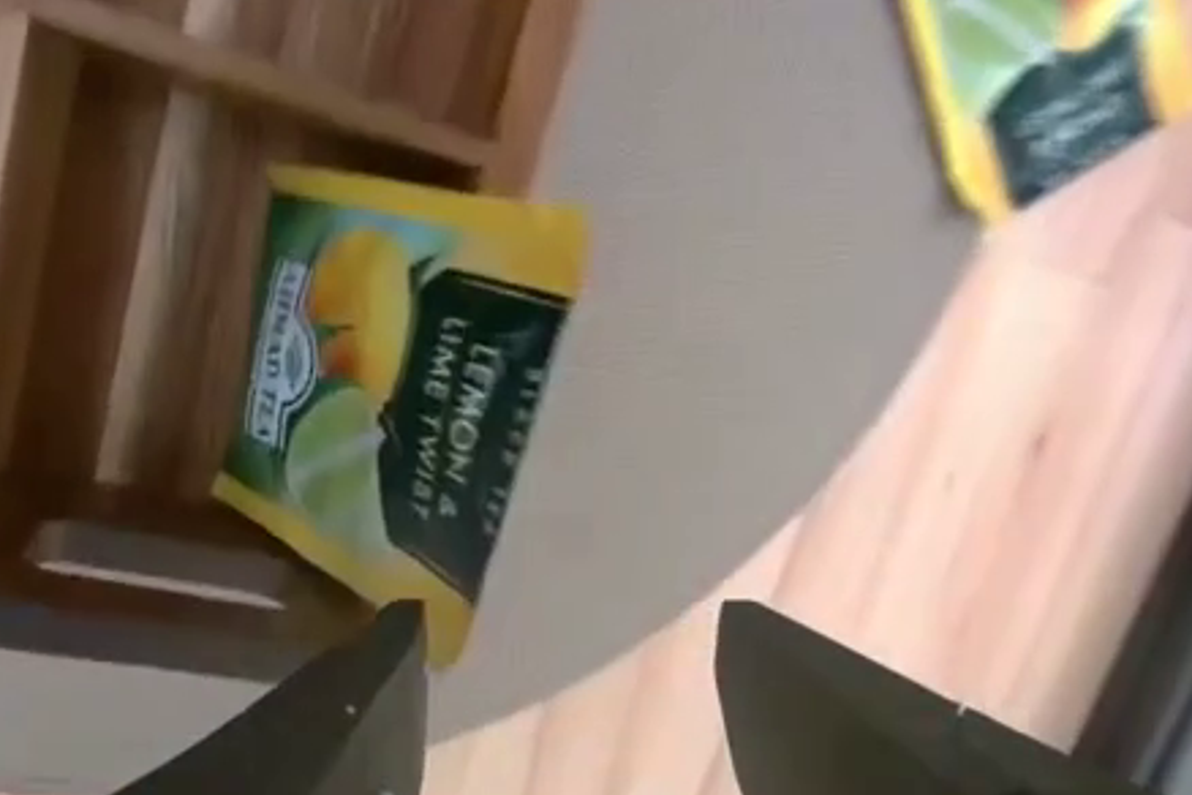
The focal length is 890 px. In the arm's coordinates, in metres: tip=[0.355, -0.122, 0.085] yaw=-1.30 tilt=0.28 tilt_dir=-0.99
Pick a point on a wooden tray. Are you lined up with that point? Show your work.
Wooden tray: at (47, 319)
Spot straight below the gripper: (440, 457)
Gap right in the image ≈ -0.074 m
Gap up in the image ≈ 0.033 m
Image right, in the arm's axes = (cos(yaw), sin(yaw)) = (cos(-1.30), sin(-1.30)) = (0.267, -0.964)
Image up, in the arm's axes = (-sin(yaw), cos(yaw)) = (0.964, 0.267)
Move = gap right × image right + gap up × image up = -0.074 × (0.267, -0.964) + 0.033 × (0.964, 0.267) = (0.012, 0.080) m
Target = tip + move = (0.355, -0.122) + (0.012, 0.080) = (0.367, -0.042) m
Length of the move = √(0.012² + 0.080²) = 0.081 m
Lined up (within 0.02 m)? 0.081 ≥ 0.02, so no
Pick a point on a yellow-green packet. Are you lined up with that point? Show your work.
Yellow-green packet: at (404, 398)
Spot straight below the gripper: (440, 457)
Gap right in the image ≈ -0.016 m
Gap up in the image ≈ 0.024 m
Image right, in the arm's axes = (cos(yaw), sin(yaw)) = (cos(-1.30), sin(-1.30)) = (0.267, -0.964)
Image up, in the arm's axes = (-sin(yaw), cos(yaw)) = (0.964, 0.267)
Move = gap right × image right + gap up × image up = -0.016 × (0.267, -0.964) + 0.024 × (0.964, 0.267) = (0.019, 0.022) m
Target = tip + move = (0.355, -0.122) + (0.019, 0.022) = (0.374, -0.100) m
Length of the move = √(0.019² + 0.022²) = 0.029 m
Lined up (within 0.02 m)? 0.029 ≥ 0.02, so no
